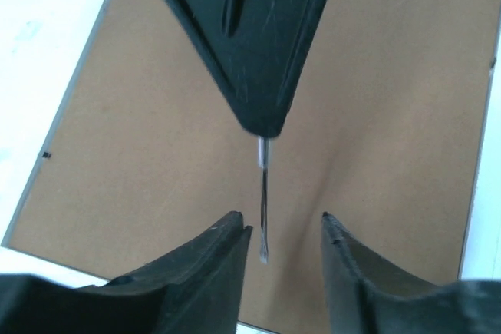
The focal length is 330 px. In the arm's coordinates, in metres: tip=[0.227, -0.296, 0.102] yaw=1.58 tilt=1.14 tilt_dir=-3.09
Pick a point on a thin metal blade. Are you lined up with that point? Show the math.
Thin metal blade: at (263, 201)
Going straight down, the gripper lands at: (297, 234)
Offset right in the picture ~ -0.022 m
Offset up in the picture ~ 0.021 m
Picture right, in the arm's axes = (cos(yaw), sin(yaw)) = (cos(1.58), sin(1.58)) = (-0.009, 1.000)
Picture up, in the arm's axes = (-sin(yaw), cos(yaw)) = (-1.000, -0.009)
Move = offset right * picture right + offset up * picture up = -0.022 * (-0.009, 1.000) + 0.021 * (-1.000, -0.009) = (-0.021, -0.022) m
New position = tip + move = (0.227, -0.296) + (-0.021, -0.022) = (0.206, -0.318) m
Length of the move = sqrt((-0.021)**2 + (-0.022)**2) = 0.030 m
Lined up (within 0.02 m)? 0.030 >= 0.02, so no
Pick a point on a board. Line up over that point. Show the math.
Board: at (399, 147)
Going straight down, the gripper lands at: (297, 234)
Offset right in the picture ~ 0.070 m
Offset up in the picture ~ 0.057 m
Picture right, in the arm's axes = (cos(yaw), sin(yaw)) = (cos(1.58), sin(1.58)) = (-0.009, 1.000)
Picture up, in the arm's axes = (-sin(yaw), cos(yaw)) = (-1.000, -0.009)
Move = offset right * picture right + offset up * picture up = 0.070 * (-0.009, 1.000) + 0.057 * (-1.000, -0.009) = (-0.058, 0.069) m
New position = tip + move = (0.227, -0.296) + (-0.058, 0.069) = (0.169, -0.227) m
Length of the move = sqrt((-0.058)**2 + 0.069**2) = 0.090 m
Lined up before the move (within 0.02 m)? 0.090 >= 0.02, so no
